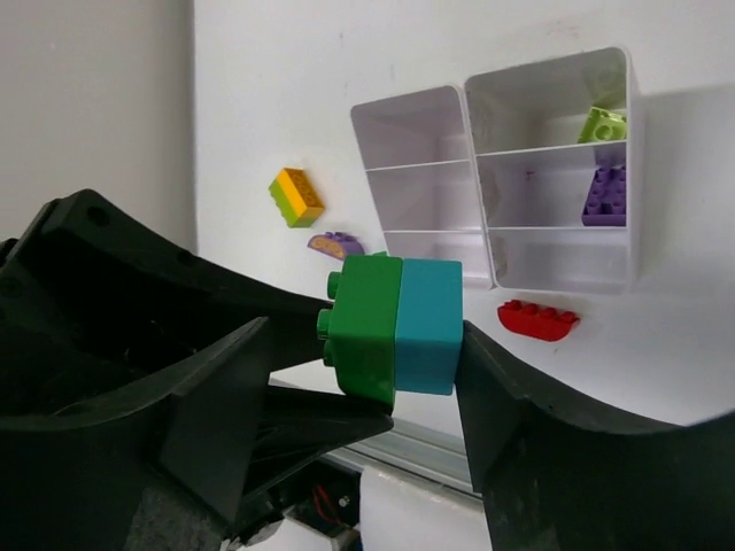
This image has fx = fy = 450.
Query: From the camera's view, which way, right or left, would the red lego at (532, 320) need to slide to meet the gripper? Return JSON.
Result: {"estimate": "left"}
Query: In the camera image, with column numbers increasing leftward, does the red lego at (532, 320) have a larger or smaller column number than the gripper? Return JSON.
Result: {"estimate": "smaller"}
